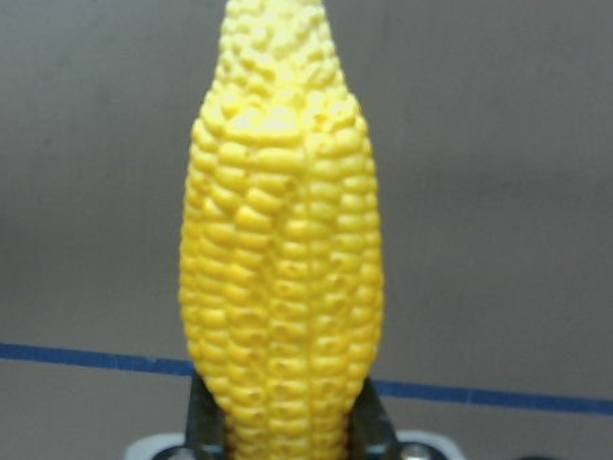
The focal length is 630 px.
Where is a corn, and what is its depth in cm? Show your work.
Pixel: (282, 272)
Edge pixels: (184, 223), (378, 223)
Apparent size = 378 - 184 = 194 px
Actual size ≈ 4.1 cm
Distance from the camera = focal length × actual size / apparent size = 630 × 4.1 / 194 = 13.3 cm
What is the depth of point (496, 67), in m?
0.310
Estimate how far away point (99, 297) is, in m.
0.353
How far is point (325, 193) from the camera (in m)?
0.125
